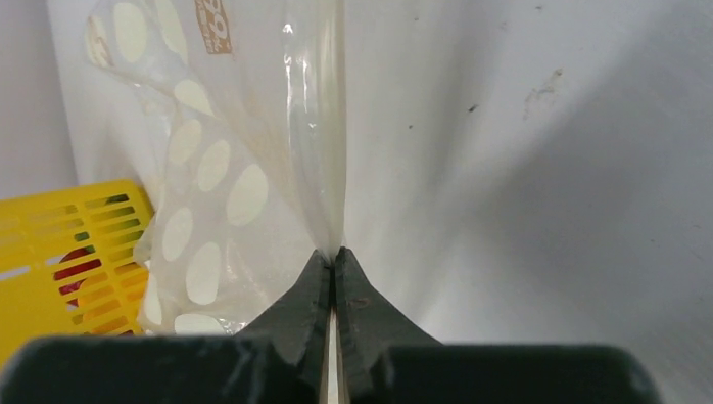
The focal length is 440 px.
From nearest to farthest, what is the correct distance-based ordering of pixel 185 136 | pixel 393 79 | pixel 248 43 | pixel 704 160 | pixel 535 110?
pixel 704 160
pixel 535 110
pixel 393 79
pixel 248 43
pixel 185 136

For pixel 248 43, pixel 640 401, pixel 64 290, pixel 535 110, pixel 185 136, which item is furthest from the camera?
pixel 64 290

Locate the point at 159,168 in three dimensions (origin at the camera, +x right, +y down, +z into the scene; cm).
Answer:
(-18.8, -3.2, 40.3)

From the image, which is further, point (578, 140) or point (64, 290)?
point (64, 290)

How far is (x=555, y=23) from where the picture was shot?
0.408ft

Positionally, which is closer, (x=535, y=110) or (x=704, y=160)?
(x=704, y=160)

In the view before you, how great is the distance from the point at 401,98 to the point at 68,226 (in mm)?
379

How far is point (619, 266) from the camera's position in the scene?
0.443 feet

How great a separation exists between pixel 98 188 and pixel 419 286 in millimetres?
370

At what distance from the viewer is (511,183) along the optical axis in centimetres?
15.0

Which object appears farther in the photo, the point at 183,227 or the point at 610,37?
the point at 183,227

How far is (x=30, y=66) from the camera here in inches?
22.65

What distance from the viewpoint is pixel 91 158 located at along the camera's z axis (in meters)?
0.586

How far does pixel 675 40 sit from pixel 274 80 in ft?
0.575

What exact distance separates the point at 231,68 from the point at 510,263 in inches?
7.55

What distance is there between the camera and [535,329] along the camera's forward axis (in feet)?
0.536

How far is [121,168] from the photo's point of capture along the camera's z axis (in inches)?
19.54

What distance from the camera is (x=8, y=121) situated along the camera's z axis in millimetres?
590

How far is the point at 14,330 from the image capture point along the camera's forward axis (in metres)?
0.351

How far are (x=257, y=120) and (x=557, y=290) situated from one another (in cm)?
18.1

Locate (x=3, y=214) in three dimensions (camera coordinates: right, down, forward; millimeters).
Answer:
(-312, 11, 365)

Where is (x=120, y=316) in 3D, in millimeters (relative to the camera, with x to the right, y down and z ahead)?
(-230, 110, 408)

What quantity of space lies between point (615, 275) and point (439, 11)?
10.1 cm
